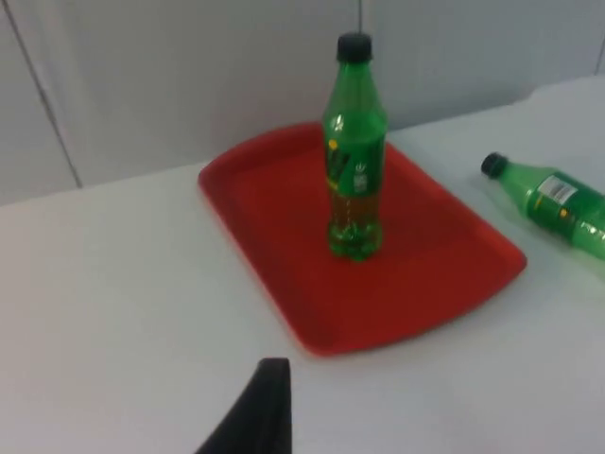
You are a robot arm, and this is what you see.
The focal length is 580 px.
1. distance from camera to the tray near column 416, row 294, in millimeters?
582 mm
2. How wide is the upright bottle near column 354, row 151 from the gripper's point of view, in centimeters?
5 cm
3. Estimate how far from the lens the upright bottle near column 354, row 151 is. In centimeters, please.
52 cm
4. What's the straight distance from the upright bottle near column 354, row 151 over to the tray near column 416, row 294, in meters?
0.16 m
